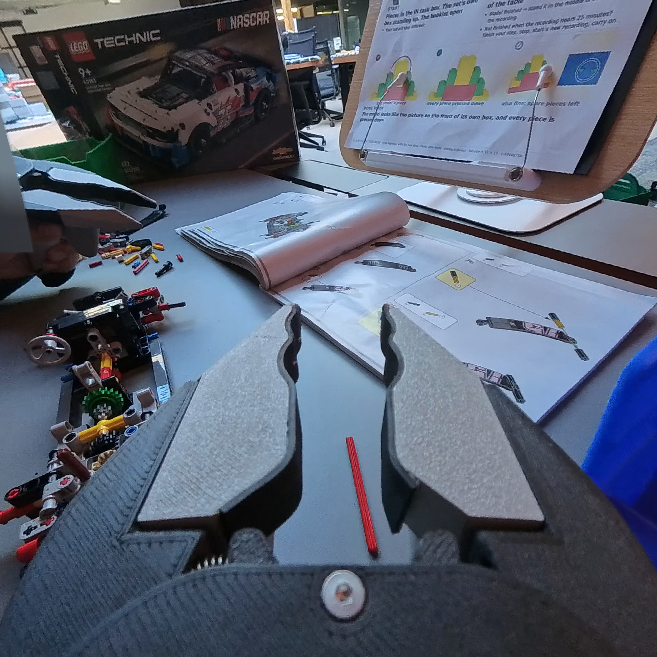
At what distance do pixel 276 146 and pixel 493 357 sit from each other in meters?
0.714

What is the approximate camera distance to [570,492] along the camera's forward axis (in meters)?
0.065

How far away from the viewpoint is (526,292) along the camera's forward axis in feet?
0.980

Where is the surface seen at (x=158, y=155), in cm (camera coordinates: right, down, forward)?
(-35.5, -36.1, 80.0)

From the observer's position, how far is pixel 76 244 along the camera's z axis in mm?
377

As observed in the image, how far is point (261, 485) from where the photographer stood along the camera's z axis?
6.7 cm

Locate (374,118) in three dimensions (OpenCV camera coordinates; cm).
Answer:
(5.7, -25.5, 45.7)

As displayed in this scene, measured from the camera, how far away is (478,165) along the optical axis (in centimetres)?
34.7

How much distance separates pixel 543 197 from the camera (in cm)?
32.7

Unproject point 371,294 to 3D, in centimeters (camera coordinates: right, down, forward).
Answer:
(3.9, -3.0, 32.9)

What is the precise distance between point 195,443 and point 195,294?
33.4 centimetres

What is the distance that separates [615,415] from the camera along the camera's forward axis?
10.1cm

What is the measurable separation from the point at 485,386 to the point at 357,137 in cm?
46.0

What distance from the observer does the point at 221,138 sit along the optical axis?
0.784m

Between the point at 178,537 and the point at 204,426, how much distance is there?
0.025 m

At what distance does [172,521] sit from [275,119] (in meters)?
0.841

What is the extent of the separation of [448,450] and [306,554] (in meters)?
0.126

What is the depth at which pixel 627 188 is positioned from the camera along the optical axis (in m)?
1.518
